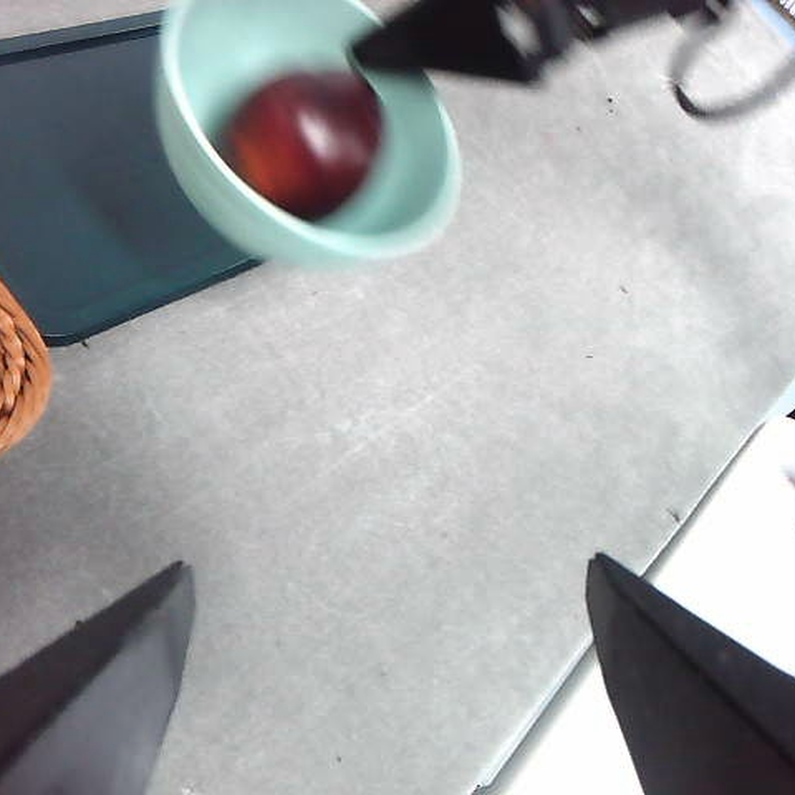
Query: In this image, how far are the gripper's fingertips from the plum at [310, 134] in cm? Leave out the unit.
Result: 24.7
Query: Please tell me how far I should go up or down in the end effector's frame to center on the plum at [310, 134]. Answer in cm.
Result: 6.4 up
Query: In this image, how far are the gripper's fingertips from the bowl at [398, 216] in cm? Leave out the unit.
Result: 23.9
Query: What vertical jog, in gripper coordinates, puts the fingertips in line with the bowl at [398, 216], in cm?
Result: 3.0 up
